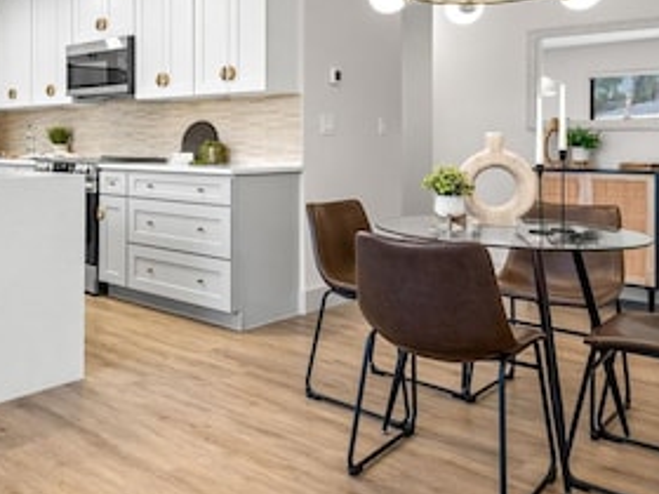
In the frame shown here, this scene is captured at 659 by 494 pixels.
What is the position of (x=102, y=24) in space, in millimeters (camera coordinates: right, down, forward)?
(-1700, -1666, 4957)

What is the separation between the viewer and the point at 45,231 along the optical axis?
9.36 ft

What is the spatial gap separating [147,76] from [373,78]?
160 centimetres

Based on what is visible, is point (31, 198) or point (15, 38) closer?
point (31, 198)

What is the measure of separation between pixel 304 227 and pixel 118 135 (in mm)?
2055

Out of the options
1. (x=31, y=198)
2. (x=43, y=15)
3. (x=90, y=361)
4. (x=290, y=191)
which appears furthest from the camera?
(x=43, y=15)

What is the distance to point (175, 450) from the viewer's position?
251 centimetres

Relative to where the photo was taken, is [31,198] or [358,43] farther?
[358,43]

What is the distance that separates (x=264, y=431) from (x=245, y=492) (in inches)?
18.8

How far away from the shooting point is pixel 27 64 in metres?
5.61

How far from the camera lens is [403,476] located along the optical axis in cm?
246

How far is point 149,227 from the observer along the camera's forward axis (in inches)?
173

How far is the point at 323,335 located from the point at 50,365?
5.32 feet

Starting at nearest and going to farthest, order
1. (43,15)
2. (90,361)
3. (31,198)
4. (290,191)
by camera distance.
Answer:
1. (31,198)
2. (90,361)
3. (290,191)
4. (43,15)

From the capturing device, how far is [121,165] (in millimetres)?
4466

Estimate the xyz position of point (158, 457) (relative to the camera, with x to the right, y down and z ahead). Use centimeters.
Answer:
(-59, 70, 245)

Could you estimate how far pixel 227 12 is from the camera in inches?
168

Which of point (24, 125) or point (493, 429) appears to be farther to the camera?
point (24, 125)

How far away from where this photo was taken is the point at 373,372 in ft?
11.2

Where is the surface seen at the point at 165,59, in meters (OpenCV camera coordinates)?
(-1.12, -1.28, 4.62)

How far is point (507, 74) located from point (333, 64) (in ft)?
5.55

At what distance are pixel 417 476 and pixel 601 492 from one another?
533mm

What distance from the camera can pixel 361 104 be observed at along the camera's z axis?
4972mm
